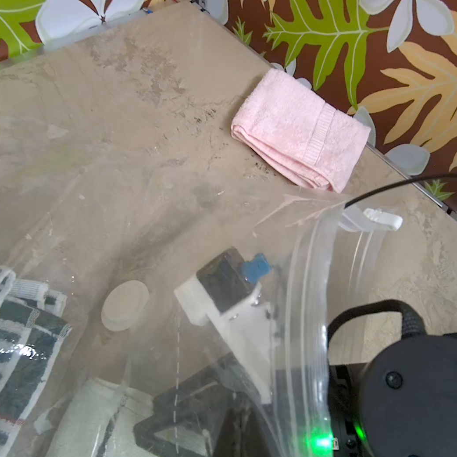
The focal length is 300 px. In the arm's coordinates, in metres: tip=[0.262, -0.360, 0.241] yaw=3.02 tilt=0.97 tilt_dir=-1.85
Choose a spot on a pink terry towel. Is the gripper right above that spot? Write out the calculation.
Pink terry towel: pixel (306, 137)
Where the gripper would land: (192, 424)
Offset right in the image ~ 0.142 m
Offset up in the image ~ 0.367 m
Image right, in the arm's axes = (cos(yaw), sin(yaw)) = (cos(3.02), sin(3.02)) = (-0.993, 0.121)
Image up, in the arm's axes = (-sin(yaw), cos(yaw)) = (-0.121, -0.993)
Move = offset right * image right + offset up * image up = 0.142 * (-0.993, 0.121) + 0.367 * (-0.121, -0.993) = (-0.185, -0.347) m
Target = tip + move = (0.262, -0.360) + (-0.185, -0.347) = (0.077, -0.707) m
Length of the move = sqrt((-0.185)**2 + (-0.347)**2) = 0.393 m
Lined up (within 0.02 m)? 0.393 >= 0.02, so no
